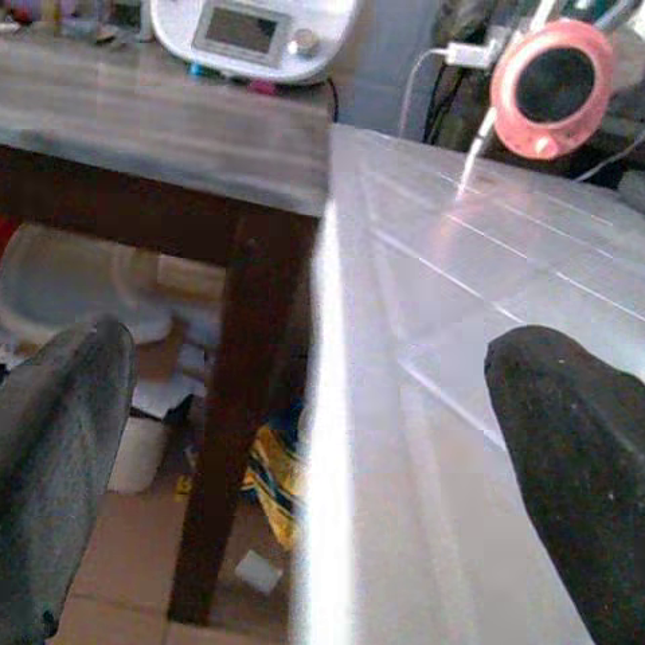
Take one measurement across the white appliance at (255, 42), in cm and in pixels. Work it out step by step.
Actual span ≈ 24.8 cm
Edges: (161, 42), (343, 42)
Span in the image = 343 − 161 = 182 px
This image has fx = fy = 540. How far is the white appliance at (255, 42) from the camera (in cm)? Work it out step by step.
Distance = focal length × actual span ÷ span in the image = 540 × 24.8 ÷ 182 = 73.6 cm
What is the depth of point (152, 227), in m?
0.465
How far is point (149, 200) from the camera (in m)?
0.449
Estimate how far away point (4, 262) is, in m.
0.981
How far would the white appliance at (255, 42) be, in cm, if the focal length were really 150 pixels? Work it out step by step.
Distance = focal length × actual span ÷ span in the image = 150 × 24.8 ÷ 182 = 20.4 cm
